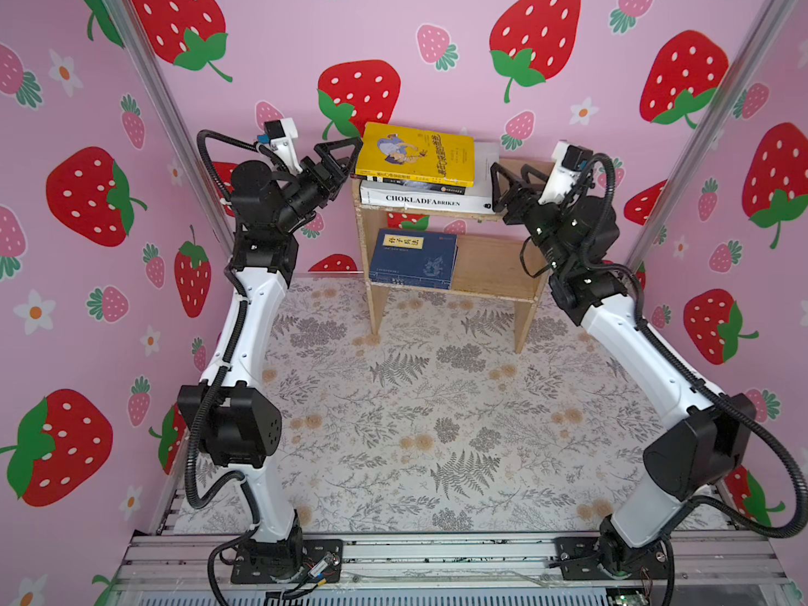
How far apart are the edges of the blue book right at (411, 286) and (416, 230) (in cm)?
14.0
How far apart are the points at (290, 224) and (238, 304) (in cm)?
16.3
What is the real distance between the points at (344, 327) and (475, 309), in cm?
37.8
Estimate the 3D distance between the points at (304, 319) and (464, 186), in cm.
63.3
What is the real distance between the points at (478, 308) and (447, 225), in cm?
25.8
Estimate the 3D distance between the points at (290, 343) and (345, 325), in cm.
15.6
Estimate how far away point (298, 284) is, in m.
1.223
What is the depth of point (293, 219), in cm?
63.4
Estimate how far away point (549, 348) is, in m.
1.071
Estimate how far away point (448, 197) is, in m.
0.720
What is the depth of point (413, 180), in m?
0.712
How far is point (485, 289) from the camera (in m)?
0.914
